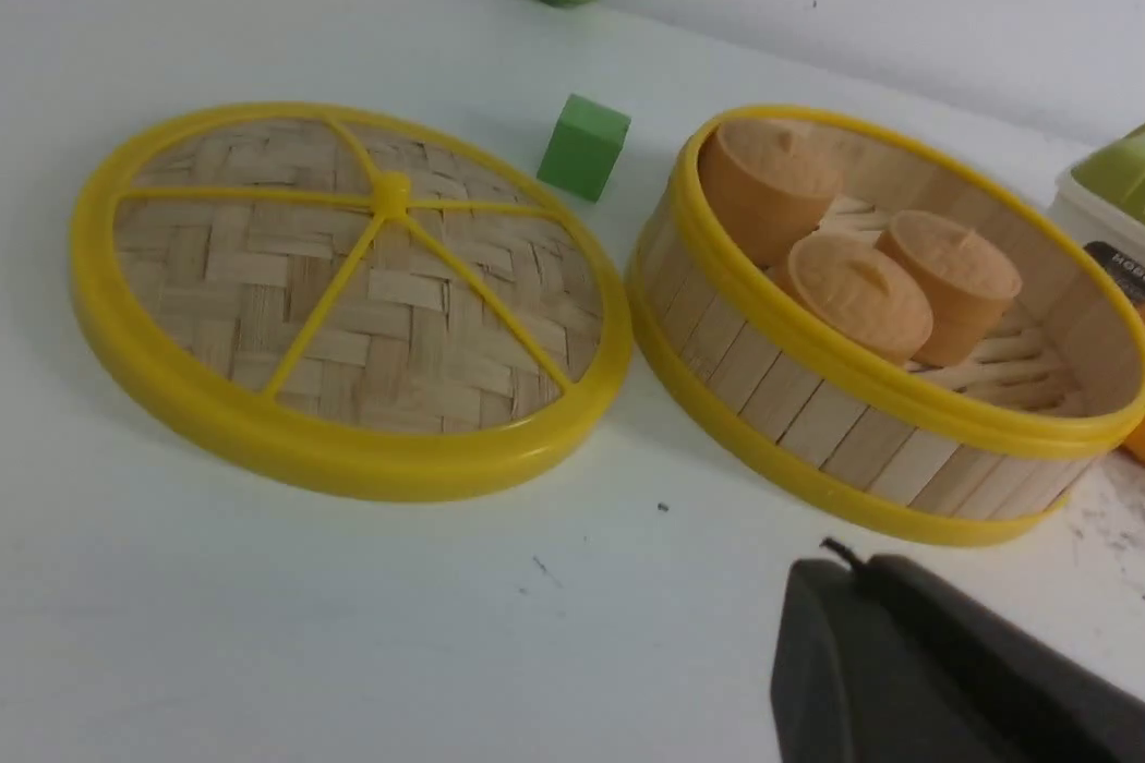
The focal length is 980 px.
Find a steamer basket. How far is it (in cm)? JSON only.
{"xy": [814, 403], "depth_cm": 36.7}
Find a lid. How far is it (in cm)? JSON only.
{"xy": [351, 294], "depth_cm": 34.7}
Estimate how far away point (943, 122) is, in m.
0.75
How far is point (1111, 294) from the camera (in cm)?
44.4
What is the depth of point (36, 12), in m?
0.48
